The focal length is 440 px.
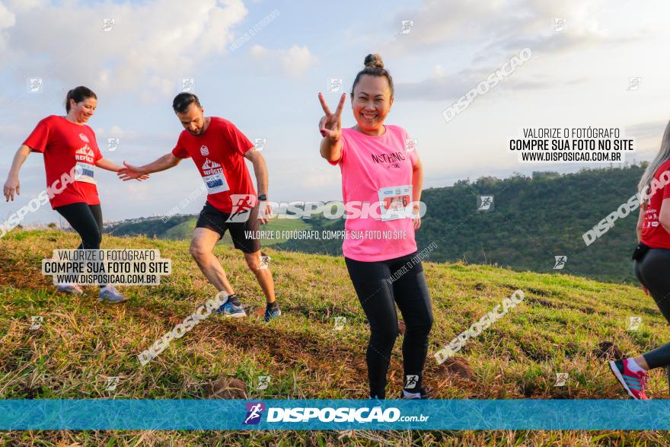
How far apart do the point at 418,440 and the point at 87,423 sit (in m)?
2.14

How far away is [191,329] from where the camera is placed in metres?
4.17

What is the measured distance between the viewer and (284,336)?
4371 millimetres

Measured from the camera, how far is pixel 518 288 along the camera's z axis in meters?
9.16

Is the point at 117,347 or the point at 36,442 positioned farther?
the point at 117,347

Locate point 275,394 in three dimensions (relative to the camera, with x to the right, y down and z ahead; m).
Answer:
(-0.43, 1.24, 3.21)

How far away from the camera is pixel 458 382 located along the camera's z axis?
367 cm

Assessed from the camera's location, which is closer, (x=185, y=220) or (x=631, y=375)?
(x=631, y=375)

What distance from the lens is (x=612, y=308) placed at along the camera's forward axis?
347 inches

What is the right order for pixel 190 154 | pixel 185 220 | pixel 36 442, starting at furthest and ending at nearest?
1. pixel 185 220
2. pixel 190 154
3. pixel 36 442

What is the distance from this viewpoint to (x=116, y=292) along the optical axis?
204 inches

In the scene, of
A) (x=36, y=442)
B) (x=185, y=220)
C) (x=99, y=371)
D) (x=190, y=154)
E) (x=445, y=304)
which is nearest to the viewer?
(x=36, y=442)

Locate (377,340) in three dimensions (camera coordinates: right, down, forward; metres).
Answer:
(0.28, 0.77, 2.91)

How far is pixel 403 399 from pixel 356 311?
8.85 ft

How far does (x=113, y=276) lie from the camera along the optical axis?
19.4 ft

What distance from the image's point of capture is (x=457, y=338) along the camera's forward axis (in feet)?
17.1

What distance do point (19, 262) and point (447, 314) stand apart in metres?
6.07

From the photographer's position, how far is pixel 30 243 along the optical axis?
24.0 ft

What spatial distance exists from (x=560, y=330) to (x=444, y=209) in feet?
122

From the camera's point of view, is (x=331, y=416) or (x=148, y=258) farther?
(x=148, y=258)

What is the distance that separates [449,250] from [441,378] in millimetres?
33798

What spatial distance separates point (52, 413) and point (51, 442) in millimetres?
218

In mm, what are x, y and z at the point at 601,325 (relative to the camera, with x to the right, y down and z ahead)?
(4145, 1589, 6891)
